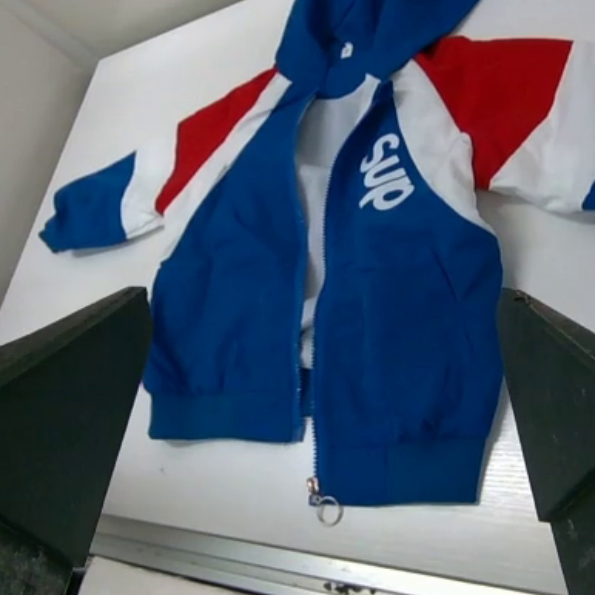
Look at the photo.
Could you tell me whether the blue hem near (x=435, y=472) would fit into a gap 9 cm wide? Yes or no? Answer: Yes
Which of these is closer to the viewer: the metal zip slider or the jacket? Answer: Closer: the metal zip slider
